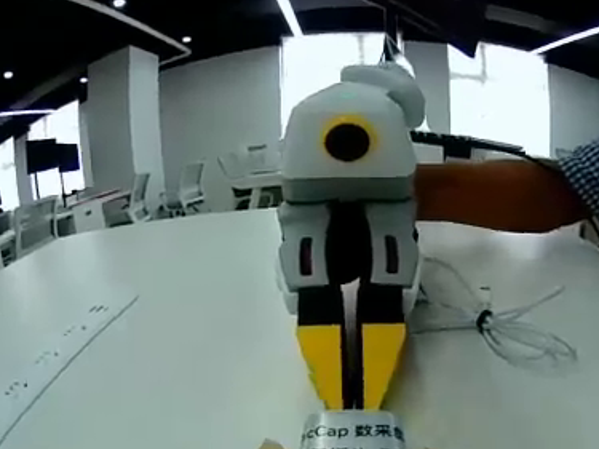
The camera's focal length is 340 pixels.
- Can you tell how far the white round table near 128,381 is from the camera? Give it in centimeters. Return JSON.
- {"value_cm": 18.5}
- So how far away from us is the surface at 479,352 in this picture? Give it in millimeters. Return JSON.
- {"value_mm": 178}
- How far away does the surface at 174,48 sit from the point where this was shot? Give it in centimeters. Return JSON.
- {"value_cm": 417.7}
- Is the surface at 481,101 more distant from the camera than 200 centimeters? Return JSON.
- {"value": true}
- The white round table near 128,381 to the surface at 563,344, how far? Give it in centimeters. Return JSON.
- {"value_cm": 29.7}
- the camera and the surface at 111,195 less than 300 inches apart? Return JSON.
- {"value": true}
